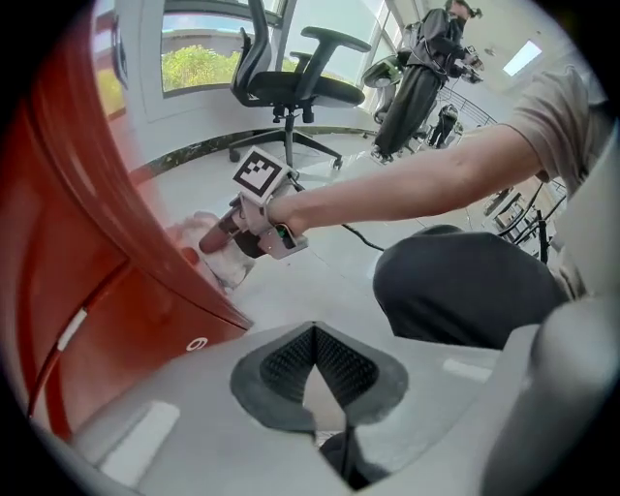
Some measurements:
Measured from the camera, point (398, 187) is 16.5 centimeters away.
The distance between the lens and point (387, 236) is 57.2 centimeters.
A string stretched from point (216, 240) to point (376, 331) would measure 41.9 centimeters.
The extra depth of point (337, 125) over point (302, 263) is 107.5 centimeters.
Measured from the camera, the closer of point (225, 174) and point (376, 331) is point (376, 331).
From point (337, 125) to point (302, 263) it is 196.6 centimeters.
